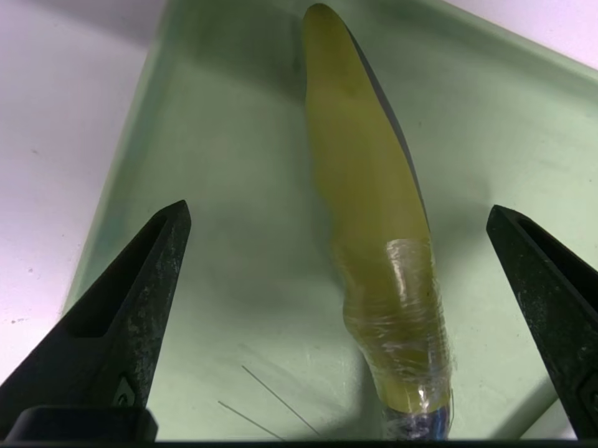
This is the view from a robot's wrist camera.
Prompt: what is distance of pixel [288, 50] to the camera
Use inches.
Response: Pixel [288, 50] sits about 5 in away.

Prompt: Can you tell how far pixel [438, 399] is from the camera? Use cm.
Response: Around 11 cm.

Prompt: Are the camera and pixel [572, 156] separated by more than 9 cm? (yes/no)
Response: Yes

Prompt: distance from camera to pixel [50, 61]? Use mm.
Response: 132 mm.

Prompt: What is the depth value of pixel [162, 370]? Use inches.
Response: It's 6 in away.

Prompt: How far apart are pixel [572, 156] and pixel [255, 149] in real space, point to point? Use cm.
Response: About 11 cm.

